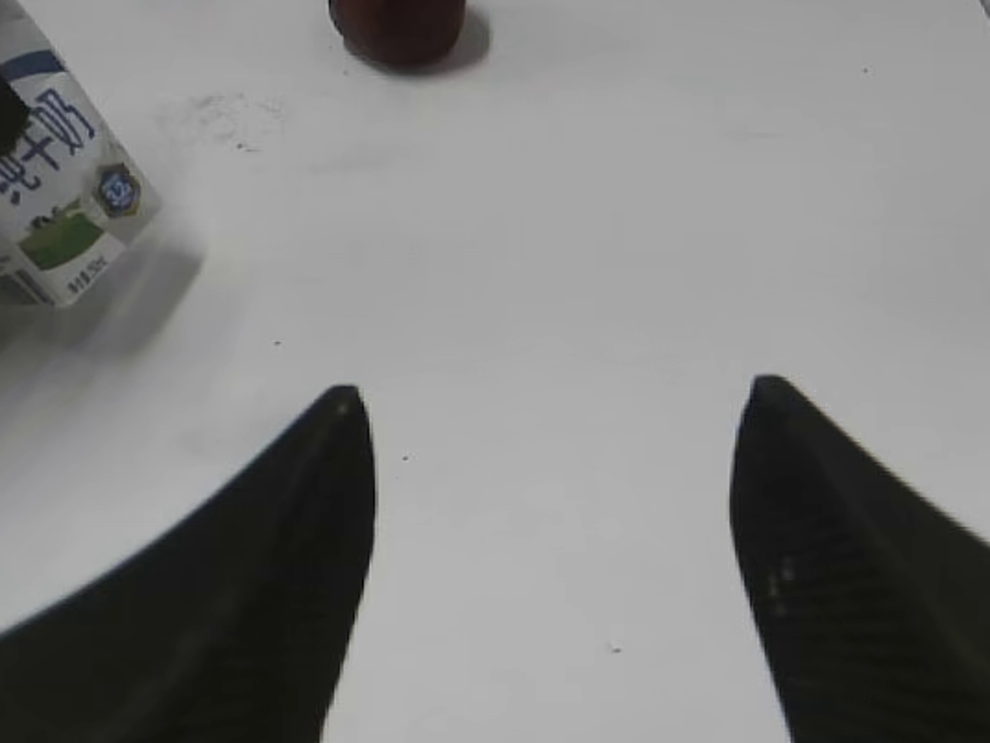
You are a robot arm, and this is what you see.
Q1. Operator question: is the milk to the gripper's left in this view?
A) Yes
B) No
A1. A

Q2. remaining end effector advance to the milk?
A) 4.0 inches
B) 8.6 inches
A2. B

